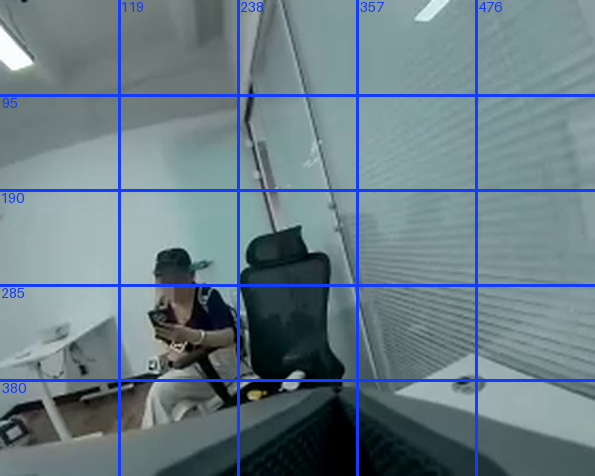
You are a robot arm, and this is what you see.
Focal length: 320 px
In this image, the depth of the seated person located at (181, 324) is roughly 158.1 centimetres.
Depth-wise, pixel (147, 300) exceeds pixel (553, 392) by 257.9 centimetres.
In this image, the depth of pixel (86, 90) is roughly 294.5 centimetres.
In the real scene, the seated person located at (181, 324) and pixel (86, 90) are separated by 288.8 centimetres, point to point.
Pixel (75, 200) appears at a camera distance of 289.0 centimetres.
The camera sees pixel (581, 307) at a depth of 37.2 centimetres.
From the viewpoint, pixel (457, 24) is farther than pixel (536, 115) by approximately 8.3 centimetres.
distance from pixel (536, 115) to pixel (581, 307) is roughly 30.2 centimetres
